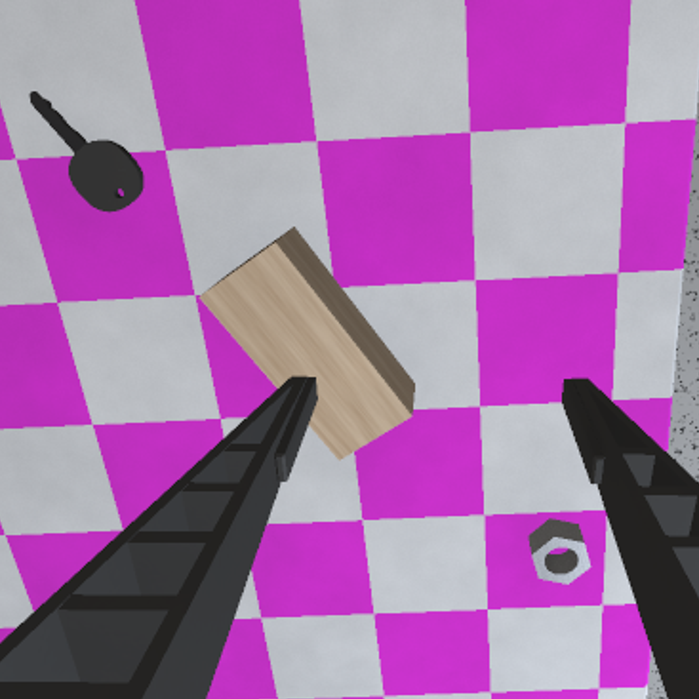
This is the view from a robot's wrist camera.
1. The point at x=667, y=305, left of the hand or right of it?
Right.
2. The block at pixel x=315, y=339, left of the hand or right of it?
Left.
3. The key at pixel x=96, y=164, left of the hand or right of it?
Left.
